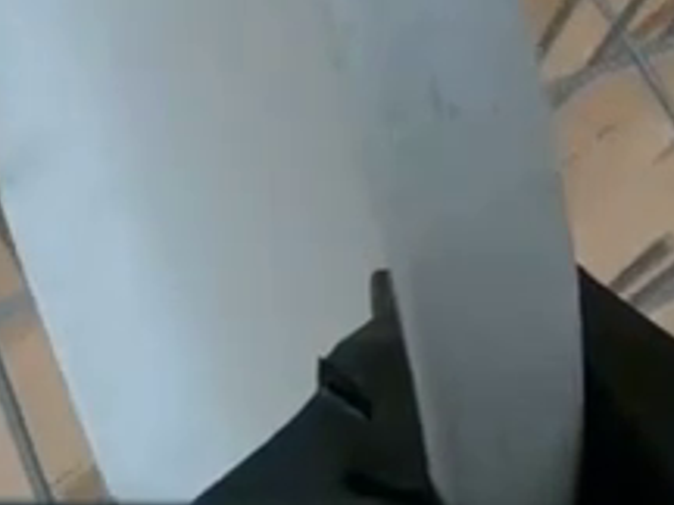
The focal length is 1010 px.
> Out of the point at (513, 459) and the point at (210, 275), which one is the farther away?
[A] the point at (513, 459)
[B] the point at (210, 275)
B
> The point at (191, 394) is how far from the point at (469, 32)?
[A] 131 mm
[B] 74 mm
A
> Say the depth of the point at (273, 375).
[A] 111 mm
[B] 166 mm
B
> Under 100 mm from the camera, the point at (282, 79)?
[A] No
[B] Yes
A
